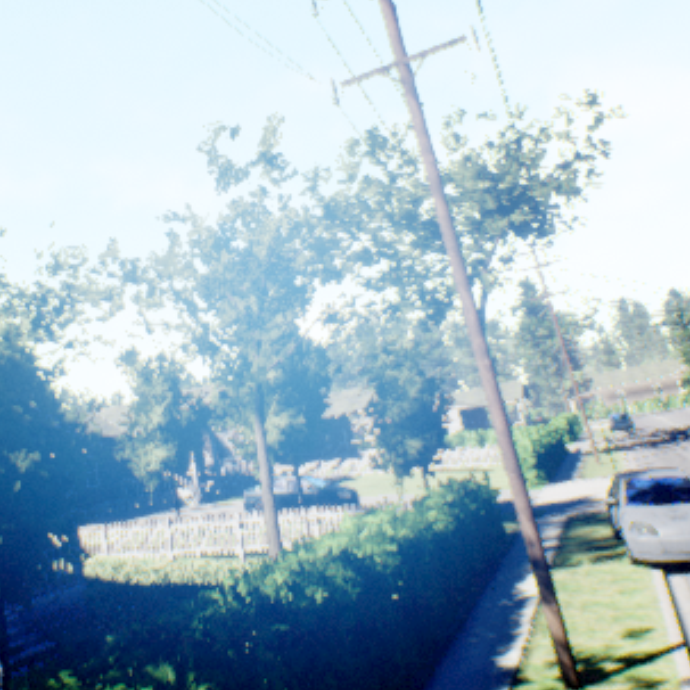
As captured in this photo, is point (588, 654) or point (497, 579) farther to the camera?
point (497, 579)

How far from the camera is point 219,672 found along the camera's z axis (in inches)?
257

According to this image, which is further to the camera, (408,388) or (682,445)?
(682,445)

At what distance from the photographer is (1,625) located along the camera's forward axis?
399 inches

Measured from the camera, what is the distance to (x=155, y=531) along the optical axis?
26.0 m

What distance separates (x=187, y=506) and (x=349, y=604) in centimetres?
3090

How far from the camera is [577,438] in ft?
231

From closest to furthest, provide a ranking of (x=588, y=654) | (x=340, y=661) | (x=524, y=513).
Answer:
(x=340, y=661) → (x=524, y=513) → (x=588, y=654)

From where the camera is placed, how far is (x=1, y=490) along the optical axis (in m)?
10.4

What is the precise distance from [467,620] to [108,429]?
30928 millimetres

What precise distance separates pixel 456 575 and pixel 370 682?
19.9 feet

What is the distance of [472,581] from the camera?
17156 millimetres

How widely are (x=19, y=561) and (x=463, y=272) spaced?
7507 mm

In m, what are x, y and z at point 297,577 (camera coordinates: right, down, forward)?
(-0.68, 2.72, 9.36)

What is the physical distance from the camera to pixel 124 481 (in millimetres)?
41868

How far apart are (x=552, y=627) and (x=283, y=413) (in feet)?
51.5

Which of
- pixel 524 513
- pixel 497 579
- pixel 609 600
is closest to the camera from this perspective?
pixel 524 513

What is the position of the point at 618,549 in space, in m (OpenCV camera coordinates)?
(5.88, 4.39, 18.69)

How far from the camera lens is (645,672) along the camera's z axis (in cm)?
1067

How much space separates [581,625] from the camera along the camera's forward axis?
13150 millimetres

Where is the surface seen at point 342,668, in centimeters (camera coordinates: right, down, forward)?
(-15, 354, 900)

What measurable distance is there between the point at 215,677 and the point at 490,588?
437 inches

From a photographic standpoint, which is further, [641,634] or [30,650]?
[30,650]
